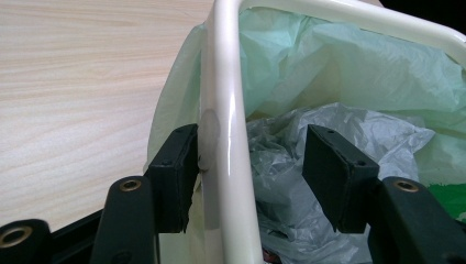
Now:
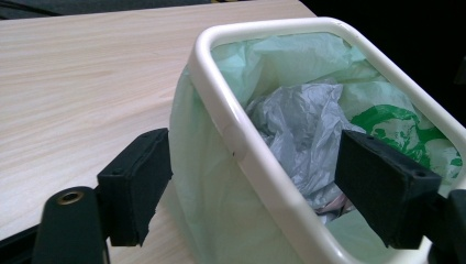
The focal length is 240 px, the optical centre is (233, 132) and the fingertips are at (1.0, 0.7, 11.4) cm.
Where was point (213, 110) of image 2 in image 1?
[204, 83]
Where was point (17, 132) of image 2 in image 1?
[14, 65]
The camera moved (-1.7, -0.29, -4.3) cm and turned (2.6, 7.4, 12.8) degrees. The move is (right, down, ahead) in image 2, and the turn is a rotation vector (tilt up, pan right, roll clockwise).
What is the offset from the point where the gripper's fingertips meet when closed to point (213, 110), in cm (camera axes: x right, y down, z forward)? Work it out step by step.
In image 1: (204, 83)
Lens distortion: small
Corrected for the turn = (204, 83) rotated by (-2.6, -7.4, -12.8) degrees = (163, 104)
Parallax in x = 163 - 213 = -50 px
Pixels from centre = 163 - 233 = -70 px
Depth = (focal length · move right - pixels from centre · move ahead) / parallax = (240 · (-1.7) - (-70) · (-4.3)) / (-50) = (-408 - 301) / (-50) = -709 / (-50) = 14.2 cm
Right of the camera = (x - centre x) · depth / focal length = (213 - 233) · 14.2 / 240 = -1.2 cm
Down from the camera = (y - centre y) · depth / focal length = (110 - 132) · 14.2 / 240 = -1.3 cm
From the fingertips = (right, down, depth) - fingertips = (-1.2, -1.3, 14.2) - (1.0, 0.7, 11.4) = (-2.2, -2.0, 2.8) cm
Would the fingertips close on that exact spot? no
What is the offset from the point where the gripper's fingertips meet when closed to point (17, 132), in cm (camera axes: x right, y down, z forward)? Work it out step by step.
In image 1: (14, 65)
Lens distortion: small
Corrected for the turn = (14, 65) rotated by (-2.6, -7.4, -12.8) degrees = (-59, 128)
Parallax in x = -59 - 17 = -76 px
Pixels from centre = -59 - 233 = -292 px
Depth = (focal length · move right - pixels from centre · move ahead) / parallax = (240 · (-1.7) - (-292) · (-4.3)) / (-76) = (-408 - 1255.6) / (-76) = -1663.6 / (-76) = 21.9 cm
Right of the camera ≈ -20.0 cm
Down from the camera ≈ 0.0 cm
From the fingertips = (right, down, depth) - fingertips = (-20.0, 0.0, 21.9) - (1.0, 0.7, 11.4) = (-21.0, -0.7, 10.5) cm
Would the fingertips close on that exact spot? no
